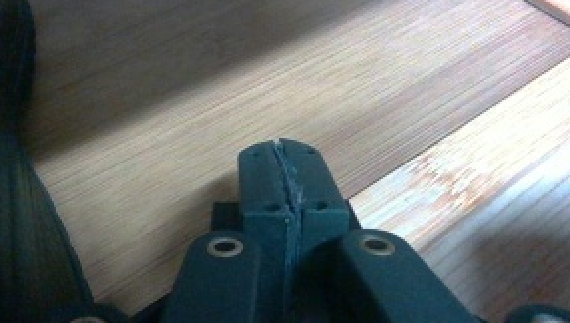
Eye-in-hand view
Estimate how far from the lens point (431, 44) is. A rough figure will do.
16 cm

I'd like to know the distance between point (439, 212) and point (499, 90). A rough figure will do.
5 cm

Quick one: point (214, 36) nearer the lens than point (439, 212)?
no

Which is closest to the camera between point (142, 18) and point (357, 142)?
point (357, 142)

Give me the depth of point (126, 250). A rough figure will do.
11 cm

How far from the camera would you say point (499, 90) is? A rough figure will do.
15 cm

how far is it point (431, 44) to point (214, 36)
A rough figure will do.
8 cm

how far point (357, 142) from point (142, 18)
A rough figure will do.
9 cm

